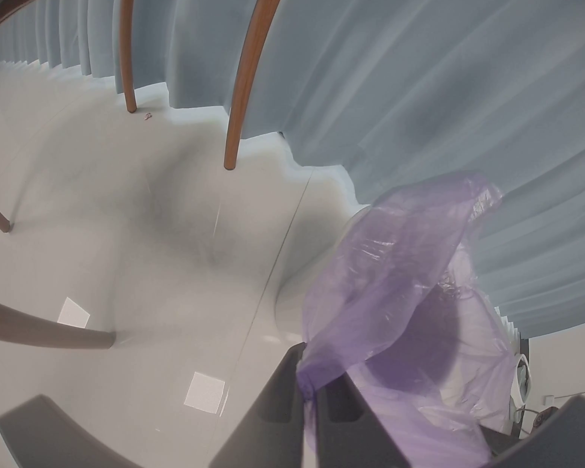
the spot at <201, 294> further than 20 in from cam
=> No.
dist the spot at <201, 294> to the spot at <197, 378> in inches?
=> About 5.5 in.
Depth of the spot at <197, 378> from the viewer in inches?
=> About 9.8 in.
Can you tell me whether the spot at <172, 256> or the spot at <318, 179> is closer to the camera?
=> The spot at <172, 256>.
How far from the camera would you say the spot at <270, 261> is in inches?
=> About 15.3 in.
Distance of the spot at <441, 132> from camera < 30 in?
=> Yes.
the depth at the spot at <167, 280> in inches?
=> About 11.7 in.
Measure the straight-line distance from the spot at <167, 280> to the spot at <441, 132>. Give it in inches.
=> About 22.5 in.
